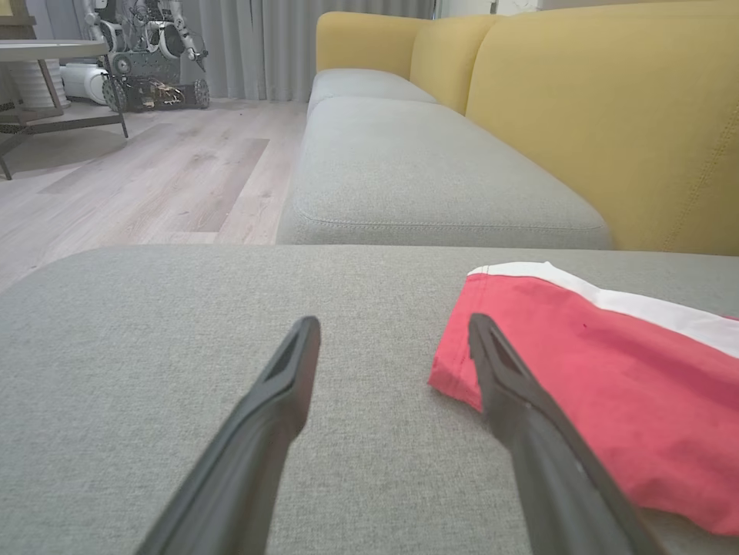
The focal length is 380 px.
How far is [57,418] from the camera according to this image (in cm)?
21.3

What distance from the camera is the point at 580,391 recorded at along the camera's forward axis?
21.3cm

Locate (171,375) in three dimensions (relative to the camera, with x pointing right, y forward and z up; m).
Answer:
(-0.125, 0.240, -0.062)

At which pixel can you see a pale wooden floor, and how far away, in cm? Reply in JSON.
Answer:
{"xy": [91, 178], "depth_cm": 155.5}

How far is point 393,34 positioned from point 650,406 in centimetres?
276.8

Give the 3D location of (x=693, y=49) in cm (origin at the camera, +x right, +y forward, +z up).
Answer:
(48.3, 52.4, 34.2)

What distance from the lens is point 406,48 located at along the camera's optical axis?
2.463 metres

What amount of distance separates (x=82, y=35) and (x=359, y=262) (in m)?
3.811

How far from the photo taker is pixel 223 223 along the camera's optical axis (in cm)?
126.5

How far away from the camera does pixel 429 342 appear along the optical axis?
0.873 feet

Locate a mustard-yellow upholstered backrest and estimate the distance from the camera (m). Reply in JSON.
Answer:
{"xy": [668, 116], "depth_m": 0.553}

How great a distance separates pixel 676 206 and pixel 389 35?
240.0 centimetres

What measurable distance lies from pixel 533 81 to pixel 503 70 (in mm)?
230

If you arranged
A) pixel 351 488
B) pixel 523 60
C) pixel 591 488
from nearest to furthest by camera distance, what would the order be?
1. pixel 591 488
2. pixel 351 488
3. pixel 523 60

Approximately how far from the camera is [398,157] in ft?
2.394

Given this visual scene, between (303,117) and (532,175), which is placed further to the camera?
(303,117)

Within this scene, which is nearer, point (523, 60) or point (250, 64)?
point (523, 60)

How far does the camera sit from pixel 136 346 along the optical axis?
0.863 feet

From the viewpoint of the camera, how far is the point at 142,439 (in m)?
0.201
